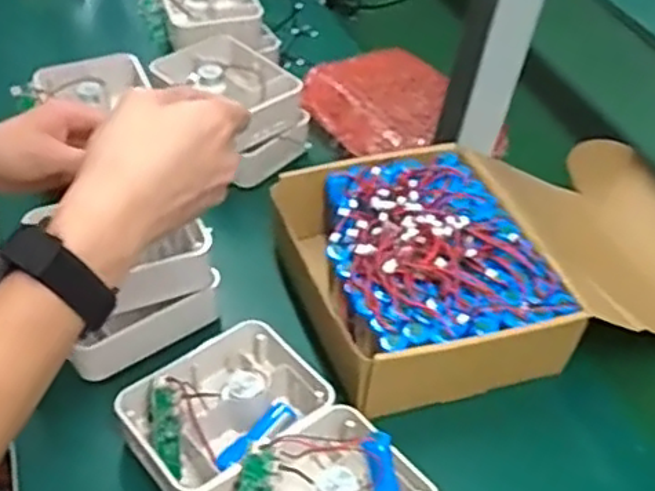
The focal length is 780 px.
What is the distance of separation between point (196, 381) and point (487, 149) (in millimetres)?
332

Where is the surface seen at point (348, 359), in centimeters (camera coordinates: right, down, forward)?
(1.4, 8.0, 54.3)

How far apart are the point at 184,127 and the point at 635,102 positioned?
1.135 m

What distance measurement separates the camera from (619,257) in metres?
0.720

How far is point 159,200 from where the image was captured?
0.418 meters

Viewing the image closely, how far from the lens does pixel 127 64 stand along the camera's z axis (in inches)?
29.66

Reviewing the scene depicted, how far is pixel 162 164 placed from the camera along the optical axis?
0.416 m

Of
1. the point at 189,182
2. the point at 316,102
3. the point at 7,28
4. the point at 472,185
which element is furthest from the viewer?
the point at 7,28

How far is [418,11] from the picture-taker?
0.979 meters

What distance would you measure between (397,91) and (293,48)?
0.653 feet

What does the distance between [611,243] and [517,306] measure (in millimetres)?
212

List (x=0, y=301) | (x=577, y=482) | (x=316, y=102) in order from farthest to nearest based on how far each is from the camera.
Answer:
(x=316, y=102) > (x=577, y=482) > (x=0, y=301)

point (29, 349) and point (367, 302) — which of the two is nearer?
point (29, 349)

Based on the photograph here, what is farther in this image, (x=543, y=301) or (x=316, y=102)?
(x=316, y=102)

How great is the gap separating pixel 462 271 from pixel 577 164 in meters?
0.262

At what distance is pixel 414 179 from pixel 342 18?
46.5 cm

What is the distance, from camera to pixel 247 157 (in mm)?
728

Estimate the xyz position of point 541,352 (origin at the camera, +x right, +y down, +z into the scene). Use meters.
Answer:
(0.156, 0.079, 0.580)

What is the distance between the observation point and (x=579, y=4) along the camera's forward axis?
57.35 inches

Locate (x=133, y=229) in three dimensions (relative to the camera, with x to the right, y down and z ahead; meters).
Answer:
(-0.104, -0.008, 0.411)

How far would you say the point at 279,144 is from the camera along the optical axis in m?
0.757

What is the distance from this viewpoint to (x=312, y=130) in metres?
0.800

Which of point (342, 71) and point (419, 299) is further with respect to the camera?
point (342, 71)
